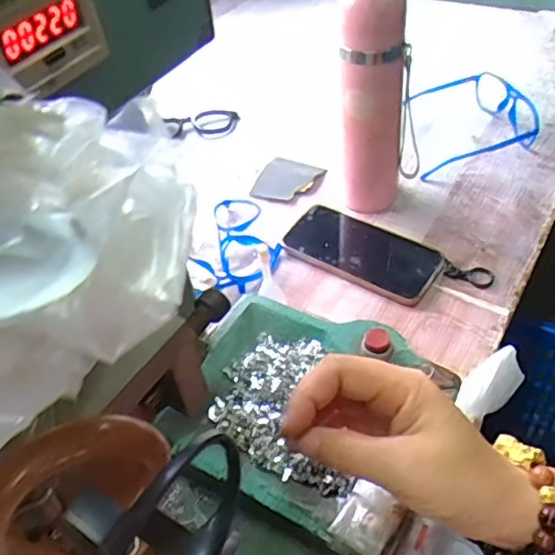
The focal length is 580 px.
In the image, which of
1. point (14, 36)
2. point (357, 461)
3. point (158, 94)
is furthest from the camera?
point (158, 94)

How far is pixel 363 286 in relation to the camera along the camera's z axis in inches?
22.53

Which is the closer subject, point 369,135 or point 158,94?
point 369,135

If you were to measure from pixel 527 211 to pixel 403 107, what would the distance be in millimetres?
186

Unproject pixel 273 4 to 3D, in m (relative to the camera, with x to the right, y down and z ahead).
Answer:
(-0.009, -0.534, 1.127)

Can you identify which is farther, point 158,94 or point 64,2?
point 158,94

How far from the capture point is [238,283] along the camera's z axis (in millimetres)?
580

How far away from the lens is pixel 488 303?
1.807 feet

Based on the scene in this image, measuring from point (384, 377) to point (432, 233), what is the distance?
1.155 ft

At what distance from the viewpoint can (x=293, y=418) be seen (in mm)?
306

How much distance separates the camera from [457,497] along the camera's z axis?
10.99 inches

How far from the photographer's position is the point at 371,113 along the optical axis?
0.572m

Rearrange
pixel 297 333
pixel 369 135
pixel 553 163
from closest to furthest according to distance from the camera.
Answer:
pixel 297 333, pixel 369 135, pixel 553 163

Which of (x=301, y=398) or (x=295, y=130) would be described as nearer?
(x=301, y=398)

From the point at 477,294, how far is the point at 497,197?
15.6 centimetres

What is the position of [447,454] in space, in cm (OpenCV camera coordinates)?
(8.4, 8.8, 28.6)

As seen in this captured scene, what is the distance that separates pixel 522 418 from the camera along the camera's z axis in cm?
114.7

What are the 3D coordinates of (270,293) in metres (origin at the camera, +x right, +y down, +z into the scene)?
(-0.006, 0.015, 0.528)

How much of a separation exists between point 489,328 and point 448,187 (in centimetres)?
20.9

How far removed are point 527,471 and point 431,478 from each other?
0.201ft

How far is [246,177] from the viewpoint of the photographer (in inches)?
28.55

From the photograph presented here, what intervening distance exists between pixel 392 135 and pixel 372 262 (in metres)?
0.136

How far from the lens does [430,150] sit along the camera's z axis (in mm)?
794
